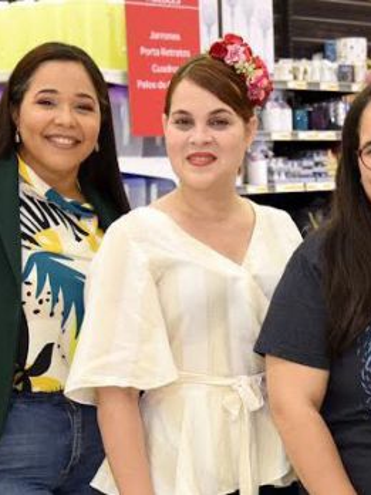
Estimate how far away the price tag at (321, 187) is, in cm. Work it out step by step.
Edges: (305, 187), (335, 186)
Physical span ≈ 15.8 cm
Span in pixels = √((335 - 305)² + (187 - 186)²) = 30 px
Focal length ≈ 940 px
Depth = focal length · physical span / span in pixels = 940 · 15.8 / 30 = 495.1 cm
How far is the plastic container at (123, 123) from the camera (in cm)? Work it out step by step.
Edges: (121, 86), (131, 156)
Physical span ≈ 32.0 cm
Span in pixels = √((131 - 121)² + (156 - 86)²) = 71 px
Depth = focal length · physical span / span in pixels = 940 · 32.0 / 71 = 423.7 cm
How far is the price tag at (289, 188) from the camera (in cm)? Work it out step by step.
Edges: (273, 188), (304, 187)
Physical span ≈ 15.7 cm
Span in pixels = √((304 - 273)² + (188 - 187)²) = 31 px
Depth = focal length · physical span / span in pixels = 940 · 15.7 / 31 = 476.1 cm
